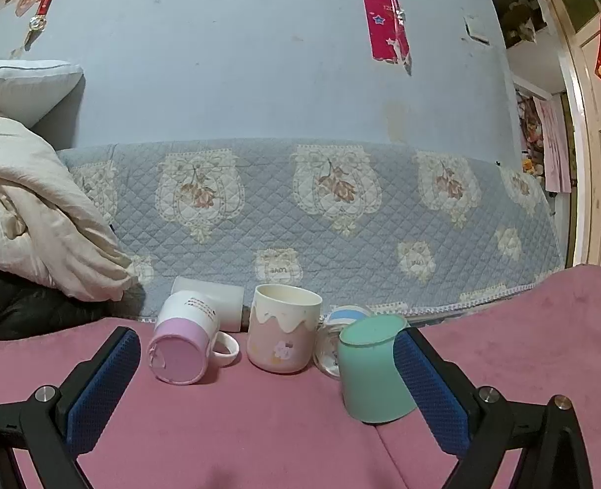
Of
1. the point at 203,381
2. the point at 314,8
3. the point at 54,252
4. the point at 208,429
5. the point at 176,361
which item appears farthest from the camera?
the point at 314,8

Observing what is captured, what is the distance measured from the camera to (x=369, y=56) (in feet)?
2.33

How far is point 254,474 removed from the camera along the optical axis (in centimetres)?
17.4

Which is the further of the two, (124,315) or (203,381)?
(124,315)

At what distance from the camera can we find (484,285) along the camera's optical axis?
2.002 ft

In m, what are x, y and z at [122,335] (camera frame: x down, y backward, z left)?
(0.034, -0.093, 0.064)

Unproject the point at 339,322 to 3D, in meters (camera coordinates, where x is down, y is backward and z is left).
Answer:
(0.096, -0.369, -0.049)

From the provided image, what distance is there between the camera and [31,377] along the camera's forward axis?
19.4cm

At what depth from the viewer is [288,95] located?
2.291 ft

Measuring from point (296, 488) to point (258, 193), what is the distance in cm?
53.6

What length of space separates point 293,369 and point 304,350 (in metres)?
0.03

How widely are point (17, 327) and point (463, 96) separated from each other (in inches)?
45.10

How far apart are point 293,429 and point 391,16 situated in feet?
3.31

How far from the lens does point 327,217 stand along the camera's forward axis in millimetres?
620

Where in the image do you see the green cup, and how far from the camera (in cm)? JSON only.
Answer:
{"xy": [372, 372], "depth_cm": 26.3}

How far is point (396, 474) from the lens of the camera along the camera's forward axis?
0.613ft

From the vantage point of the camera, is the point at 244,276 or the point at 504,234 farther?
the point at 504,234

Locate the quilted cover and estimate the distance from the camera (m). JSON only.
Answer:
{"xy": [318, 214], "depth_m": 0.619}

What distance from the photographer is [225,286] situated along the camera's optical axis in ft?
1.51
